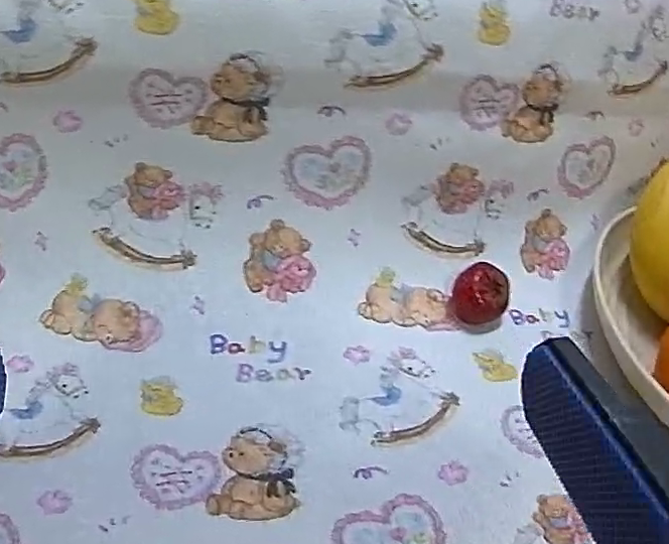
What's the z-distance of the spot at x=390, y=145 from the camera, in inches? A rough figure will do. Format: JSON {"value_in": 10}
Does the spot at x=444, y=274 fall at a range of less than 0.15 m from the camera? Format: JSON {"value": false}
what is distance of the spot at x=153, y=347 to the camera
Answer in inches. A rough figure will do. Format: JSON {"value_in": 9}
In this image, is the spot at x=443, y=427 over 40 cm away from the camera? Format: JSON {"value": false}
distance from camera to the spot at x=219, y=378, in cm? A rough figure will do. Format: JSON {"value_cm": 23}
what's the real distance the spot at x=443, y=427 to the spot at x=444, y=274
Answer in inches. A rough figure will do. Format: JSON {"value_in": 3}
